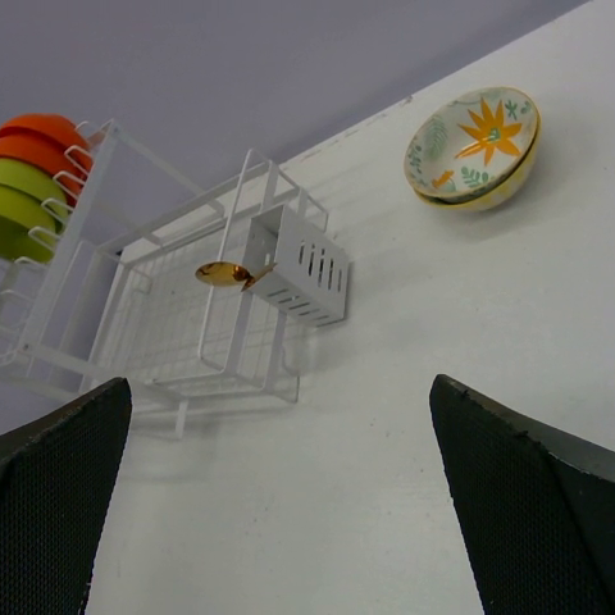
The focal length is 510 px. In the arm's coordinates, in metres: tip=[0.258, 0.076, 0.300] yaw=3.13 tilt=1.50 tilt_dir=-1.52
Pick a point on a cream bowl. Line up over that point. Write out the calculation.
Cream bowl: pixel (475, 147)
Where the gripper would land: (577, 530)
Gap right in the image ≈ 0.020 m, after correcting for the viewing angle (in raw pixels, the point is left of the landing spot)
Gap up in the image ≈ 0.347 m
Image right, in the arm's axes = (cos(yaw), sin(yaw)) = (cos(3.13), sin(3.13)) = (-1.000, 0.012)
Image up, in the arm's axes = (-sin(yaw), cos(yaw)) = (-0.012, -1.000)
Move = gap right * image right + gap up * image up = 0.020 * (-1.000, 0.012) + 0.347 * (-0.012, -1.000) = (-0.024, -0.347) m
New position = tip + move = (0.258, 0.076) + (-0.024, -0.347) = (0.234, -0.271) m
Distance to move = sqrt((-0.024)^2 + (-0.347)^2) = 0.348 m
Lined up already (within 0.02 m)? 0.348 >= 0.02, so no
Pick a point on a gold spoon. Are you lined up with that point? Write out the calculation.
Gold spoon: pixel (224, 274)
Where the gripper would land: (577, 530)
Gap right in the image ≈ -0.174 m
Gap up in the image ≈ 0.203 m
Image right, in the arm's axes = (cos(yaw), sin(yaw)) = (cos(3.13), sin(3.13)) = (-1.000, 0.012)
Image up, in the arm's axes = (-sin(yaw), cos(yaw)) = (-0.012, -1.000)
Move = gap right * image right + gap up * image up = -0.174 * (-1.000, 0.012) + 0.203 * (-0.012, -1.000) = (0.172, -0.205) m
New position = tip + move = (0.258, 0.076) + (0.172, -0.205) = (0.430, -0.129) m
Distance to move = sqrt(0.172^2 + (-0.205)^2) = 0.268 m
Lined up (within 0.02 m)? 0.268 >= 0.02, so no
